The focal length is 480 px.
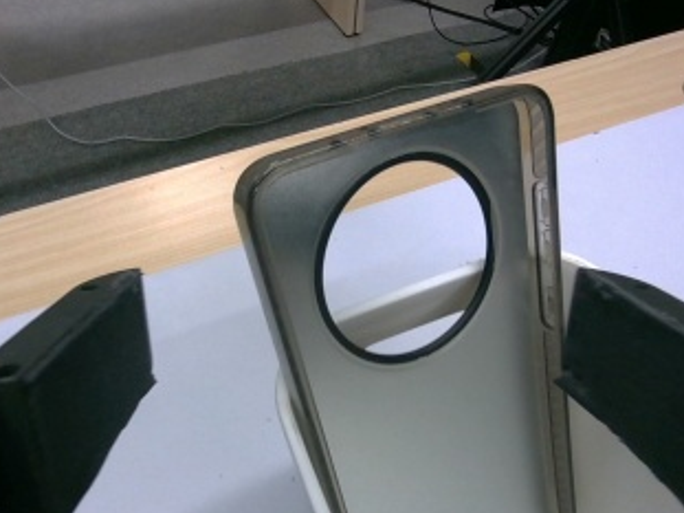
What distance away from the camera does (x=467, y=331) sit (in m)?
0.133

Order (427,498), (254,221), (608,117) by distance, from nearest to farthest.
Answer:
(254,221) < (427,498) < (608,117)

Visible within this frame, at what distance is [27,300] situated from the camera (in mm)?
260

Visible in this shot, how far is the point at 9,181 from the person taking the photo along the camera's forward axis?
1.214m

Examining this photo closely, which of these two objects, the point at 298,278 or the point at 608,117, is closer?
the point at 298,278

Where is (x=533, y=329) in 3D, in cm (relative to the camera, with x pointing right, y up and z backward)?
(5.4, -2.1, -13.9)

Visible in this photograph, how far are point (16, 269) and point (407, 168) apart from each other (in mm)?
255

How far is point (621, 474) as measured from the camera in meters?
0.138

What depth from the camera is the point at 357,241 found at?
26.3 centimetres

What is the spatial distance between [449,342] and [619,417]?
0.051 m

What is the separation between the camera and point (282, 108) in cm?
141.9

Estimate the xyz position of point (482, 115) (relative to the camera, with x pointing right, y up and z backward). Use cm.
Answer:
(3.3, 3.3, -11.3)

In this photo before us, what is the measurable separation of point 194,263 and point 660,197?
0.914 feet

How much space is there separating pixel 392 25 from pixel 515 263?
5.895ft

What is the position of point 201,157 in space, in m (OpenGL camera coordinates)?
(-0.386, 0.271, -1.288)

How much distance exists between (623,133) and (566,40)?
1.234 m

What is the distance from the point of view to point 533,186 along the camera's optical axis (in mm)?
124

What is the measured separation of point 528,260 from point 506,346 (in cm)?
2.5

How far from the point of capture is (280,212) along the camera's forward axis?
9.6 cm

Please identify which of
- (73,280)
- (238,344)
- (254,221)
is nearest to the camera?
(254,221)

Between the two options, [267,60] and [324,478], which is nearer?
[324,478]

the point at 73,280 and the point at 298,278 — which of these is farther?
the point at 73,280

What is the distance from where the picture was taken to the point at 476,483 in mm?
146
